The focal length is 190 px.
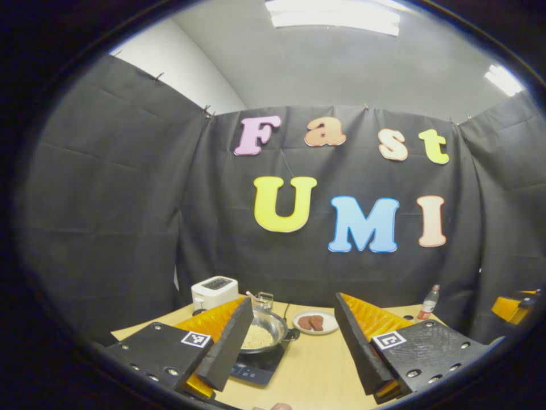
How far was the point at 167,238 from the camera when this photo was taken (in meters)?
0.97

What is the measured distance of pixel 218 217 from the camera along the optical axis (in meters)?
1.07

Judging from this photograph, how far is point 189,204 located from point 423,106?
9.564ft

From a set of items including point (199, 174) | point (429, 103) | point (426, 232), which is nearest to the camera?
point (426, 232)

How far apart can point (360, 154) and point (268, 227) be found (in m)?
0.69

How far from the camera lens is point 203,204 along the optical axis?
3.573 feet

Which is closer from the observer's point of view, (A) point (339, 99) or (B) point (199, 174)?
(B) point (199, 174)

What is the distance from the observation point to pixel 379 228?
0.82 meters

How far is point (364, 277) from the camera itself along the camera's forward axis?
2.645ft

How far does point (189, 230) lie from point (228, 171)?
0.50 meters

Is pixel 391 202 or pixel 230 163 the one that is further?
pixel 230 163

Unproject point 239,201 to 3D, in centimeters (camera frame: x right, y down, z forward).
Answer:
(-19.8, -2.5, 104.7)

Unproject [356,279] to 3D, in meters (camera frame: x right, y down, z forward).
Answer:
(0.435, 0.450, 0.816)

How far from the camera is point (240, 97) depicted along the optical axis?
2.23m

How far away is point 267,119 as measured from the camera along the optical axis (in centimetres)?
107.5

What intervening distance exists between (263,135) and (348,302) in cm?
112.1

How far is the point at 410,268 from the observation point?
2.386 ft

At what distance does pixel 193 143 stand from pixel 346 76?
6.254ft

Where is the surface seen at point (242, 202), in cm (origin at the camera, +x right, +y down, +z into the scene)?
(-18.0, -1.7, 104.1)

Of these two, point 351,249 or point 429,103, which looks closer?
point 351,249

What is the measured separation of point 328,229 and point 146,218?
1015 mm

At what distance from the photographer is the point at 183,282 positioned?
1029 millimetres

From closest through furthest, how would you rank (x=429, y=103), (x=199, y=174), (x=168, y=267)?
(x=168, y=267), (x=199, y=174), (x=429, y=103)
